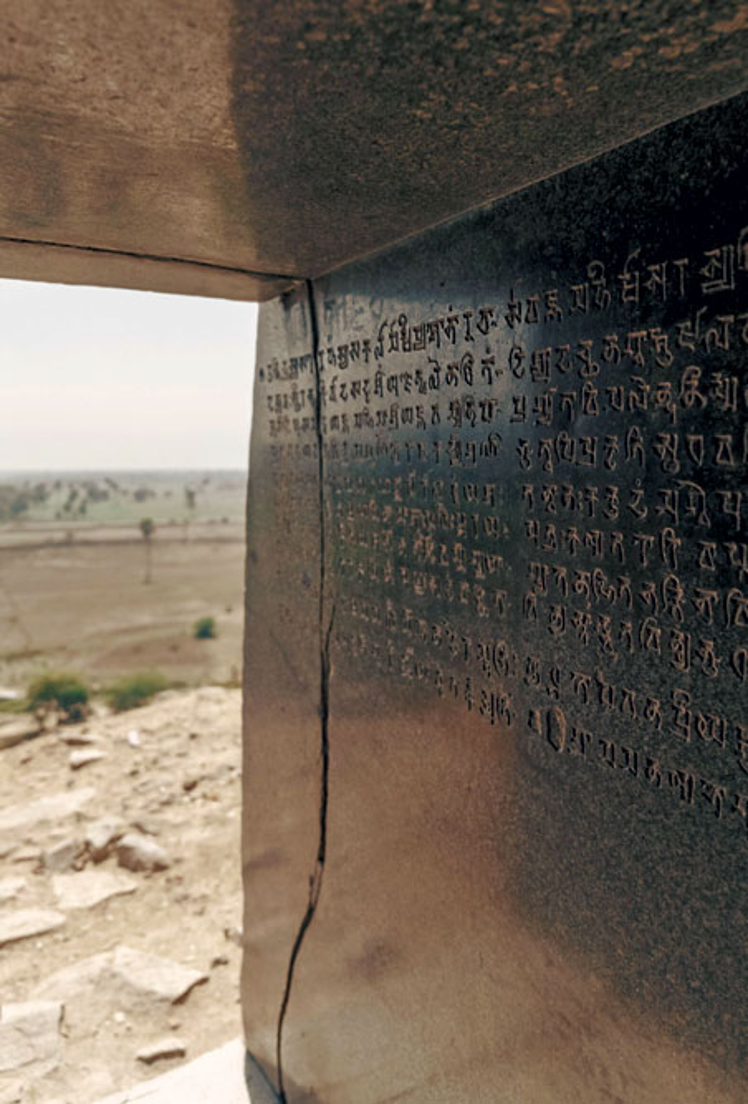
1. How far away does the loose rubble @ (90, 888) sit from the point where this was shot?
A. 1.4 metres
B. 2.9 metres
B
